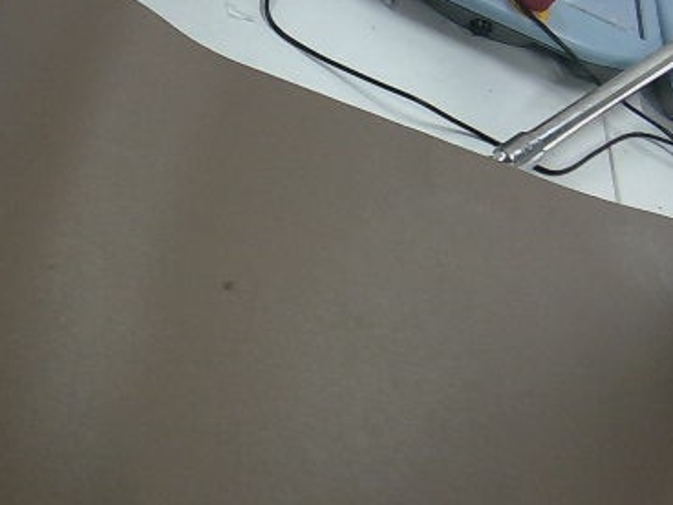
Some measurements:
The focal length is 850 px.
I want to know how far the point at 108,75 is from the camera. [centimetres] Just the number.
32.9
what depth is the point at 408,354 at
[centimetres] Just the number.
31.6
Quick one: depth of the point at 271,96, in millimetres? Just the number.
363
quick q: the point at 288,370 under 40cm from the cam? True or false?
true
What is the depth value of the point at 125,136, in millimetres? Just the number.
315
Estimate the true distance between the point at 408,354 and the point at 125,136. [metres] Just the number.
0.133
